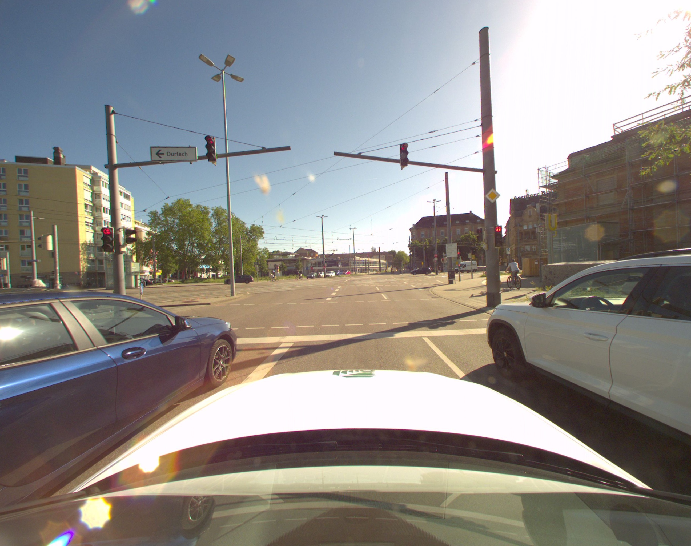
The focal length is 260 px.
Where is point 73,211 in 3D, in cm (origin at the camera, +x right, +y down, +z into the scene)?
(-5176, -1119, 4842)

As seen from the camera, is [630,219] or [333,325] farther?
[630,219]

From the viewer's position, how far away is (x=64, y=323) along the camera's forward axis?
1.79 meters

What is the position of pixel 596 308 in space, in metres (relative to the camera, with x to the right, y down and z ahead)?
(2.29, 0.34, 2.41)

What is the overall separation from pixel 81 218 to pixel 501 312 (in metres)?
71.2

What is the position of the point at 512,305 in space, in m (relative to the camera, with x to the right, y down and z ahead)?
(2.23, 0.46, 3.55)

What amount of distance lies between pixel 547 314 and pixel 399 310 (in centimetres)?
728

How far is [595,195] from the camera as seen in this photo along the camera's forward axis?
2587cm

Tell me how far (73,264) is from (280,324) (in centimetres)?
6424

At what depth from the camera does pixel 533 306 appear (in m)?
2.99

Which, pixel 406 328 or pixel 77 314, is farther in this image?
pixel 406 328

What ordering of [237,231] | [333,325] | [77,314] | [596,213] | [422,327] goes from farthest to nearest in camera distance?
[237,231] > [596,213] > [333,325] > [422,327] > [77,314]

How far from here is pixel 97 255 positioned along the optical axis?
53073 mm

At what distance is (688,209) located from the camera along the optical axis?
67.2 feet

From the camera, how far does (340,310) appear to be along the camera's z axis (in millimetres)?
10327

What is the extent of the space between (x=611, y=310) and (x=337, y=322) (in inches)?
250

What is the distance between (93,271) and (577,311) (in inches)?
2892

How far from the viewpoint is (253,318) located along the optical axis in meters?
8.95

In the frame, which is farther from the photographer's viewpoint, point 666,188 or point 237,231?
point 237,231

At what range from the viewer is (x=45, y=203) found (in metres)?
47.2

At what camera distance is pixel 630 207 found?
888 inches

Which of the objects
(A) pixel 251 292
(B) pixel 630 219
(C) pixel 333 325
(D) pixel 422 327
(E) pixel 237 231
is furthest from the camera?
(E) pixel 237 231

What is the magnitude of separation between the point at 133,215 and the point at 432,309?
279 ft
